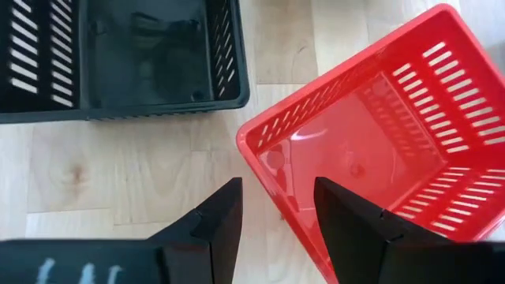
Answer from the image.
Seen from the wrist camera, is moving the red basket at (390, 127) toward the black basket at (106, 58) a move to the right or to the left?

left

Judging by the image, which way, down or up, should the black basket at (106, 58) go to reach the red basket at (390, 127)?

down

